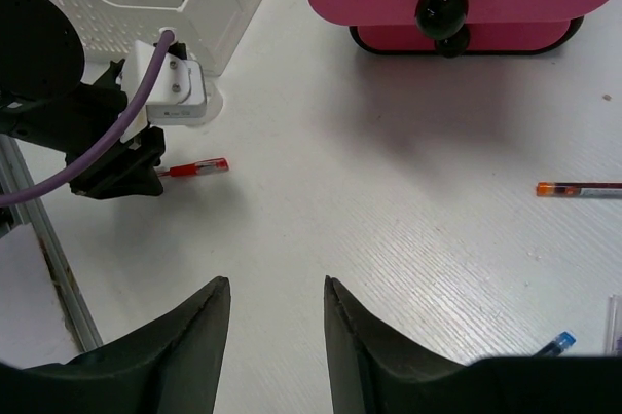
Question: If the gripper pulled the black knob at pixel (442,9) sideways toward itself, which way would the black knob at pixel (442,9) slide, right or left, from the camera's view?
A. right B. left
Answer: B

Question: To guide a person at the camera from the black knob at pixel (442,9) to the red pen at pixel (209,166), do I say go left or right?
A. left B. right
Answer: A

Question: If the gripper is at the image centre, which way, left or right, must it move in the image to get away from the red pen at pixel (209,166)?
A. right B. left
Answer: A

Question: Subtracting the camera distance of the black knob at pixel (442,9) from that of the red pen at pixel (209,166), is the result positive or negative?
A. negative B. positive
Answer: B

